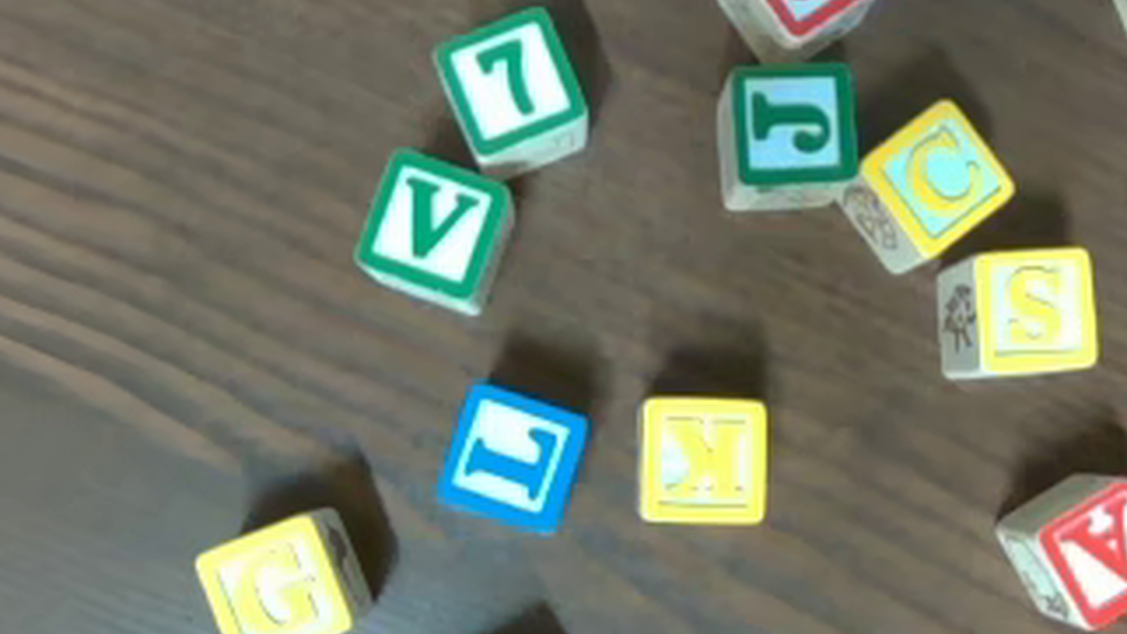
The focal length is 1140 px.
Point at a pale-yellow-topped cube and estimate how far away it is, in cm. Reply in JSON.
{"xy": [698, 429], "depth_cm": 27.7}
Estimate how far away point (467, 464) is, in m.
0.274
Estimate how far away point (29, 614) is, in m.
0.298
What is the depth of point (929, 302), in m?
0.312
